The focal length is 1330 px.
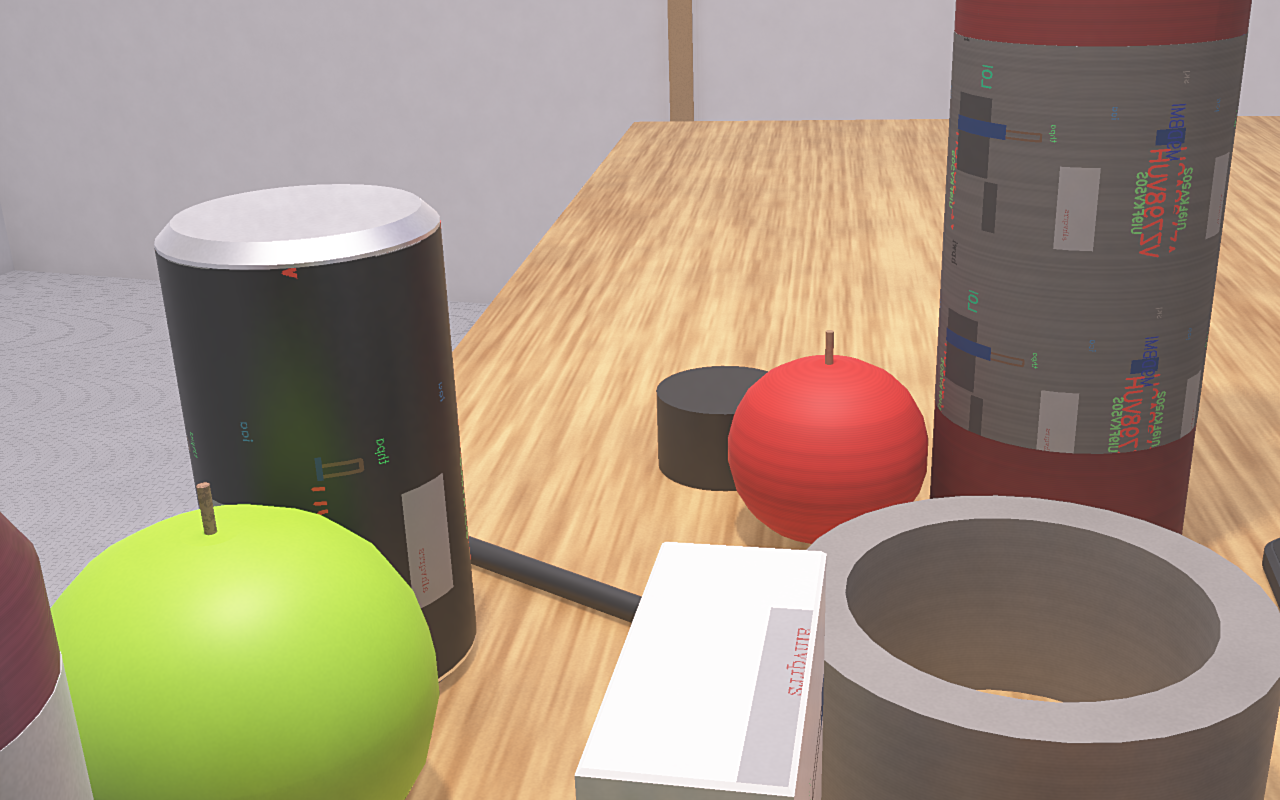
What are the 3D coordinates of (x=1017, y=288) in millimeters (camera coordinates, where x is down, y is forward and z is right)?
(-30, 360, 102)

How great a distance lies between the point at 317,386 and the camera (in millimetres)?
296

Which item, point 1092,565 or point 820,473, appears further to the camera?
point 820,473

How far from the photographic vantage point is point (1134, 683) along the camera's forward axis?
0.311m

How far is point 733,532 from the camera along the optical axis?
1.373 feet

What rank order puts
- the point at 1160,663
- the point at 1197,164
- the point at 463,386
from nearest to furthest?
the point at 1160,663 → the point at 1197,164 → the point at 463,386

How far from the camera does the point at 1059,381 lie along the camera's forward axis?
0.363m

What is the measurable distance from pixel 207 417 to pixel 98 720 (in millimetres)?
86

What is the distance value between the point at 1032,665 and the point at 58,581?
5.882 ft

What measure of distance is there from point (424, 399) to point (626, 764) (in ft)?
0.503

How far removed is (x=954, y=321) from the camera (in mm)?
384

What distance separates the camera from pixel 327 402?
0.298 m

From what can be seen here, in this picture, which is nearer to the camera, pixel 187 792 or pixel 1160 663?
pixel 187 792

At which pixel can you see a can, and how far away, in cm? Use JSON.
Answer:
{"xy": [327, 374], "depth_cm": 29.6}

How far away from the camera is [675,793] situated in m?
0.175

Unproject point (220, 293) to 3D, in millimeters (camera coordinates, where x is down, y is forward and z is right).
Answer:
(-23, 289, -91)

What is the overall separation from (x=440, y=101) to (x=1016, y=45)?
2.652 metres

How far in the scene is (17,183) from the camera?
332.5 cm
